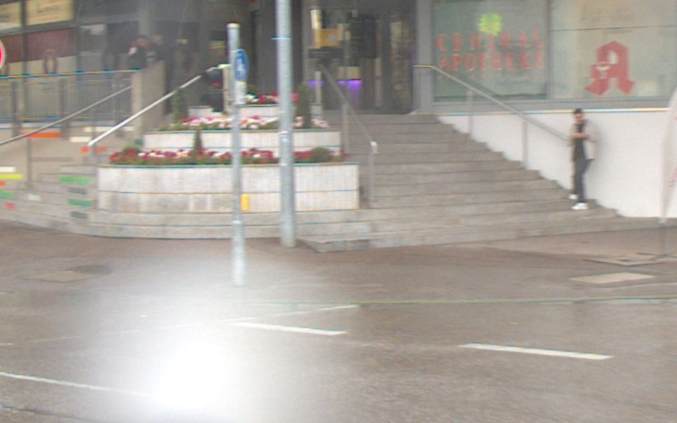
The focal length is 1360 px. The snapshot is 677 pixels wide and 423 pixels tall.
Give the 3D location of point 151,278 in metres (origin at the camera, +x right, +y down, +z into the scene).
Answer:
(-2.56, 0.88, 19.34)

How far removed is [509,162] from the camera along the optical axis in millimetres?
25071

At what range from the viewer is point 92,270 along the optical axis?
20.4 meters

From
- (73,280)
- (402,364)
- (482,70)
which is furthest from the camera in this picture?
(482,70)

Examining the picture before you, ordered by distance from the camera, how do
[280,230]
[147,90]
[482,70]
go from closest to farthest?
[280,230] → [482,70] → [147,90]

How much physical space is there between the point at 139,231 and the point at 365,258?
13.7 ft

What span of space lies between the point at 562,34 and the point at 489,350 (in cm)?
1415

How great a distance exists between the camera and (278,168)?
22.6 meters

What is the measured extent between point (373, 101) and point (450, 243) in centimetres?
946

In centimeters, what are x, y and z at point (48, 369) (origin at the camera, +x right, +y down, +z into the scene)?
(-227, 118, 1119)

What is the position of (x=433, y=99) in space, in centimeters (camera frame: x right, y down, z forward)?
(182, -205, 2623)

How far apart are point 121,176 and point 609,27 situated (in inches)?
354

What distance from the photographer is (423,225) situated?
74.0 feet

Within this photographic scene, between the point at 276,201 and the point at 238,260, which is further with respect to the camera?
the point at 276,201

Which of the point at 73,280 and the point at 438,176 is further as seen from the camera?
the point at 438,176

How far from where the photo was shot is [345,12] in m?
28.4

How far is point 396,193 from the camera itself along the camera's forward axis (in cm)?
2335

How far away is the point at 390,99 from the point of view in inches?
1137

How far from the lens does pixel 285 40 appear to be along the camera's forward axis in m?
20.9

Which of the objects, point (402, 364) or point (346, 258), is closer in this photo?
point (402, 364)

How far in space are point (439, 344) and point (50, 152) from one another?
19.5 meters

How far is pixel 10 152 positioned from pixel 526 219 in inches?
515

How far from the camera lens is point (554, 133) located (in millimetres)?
24668
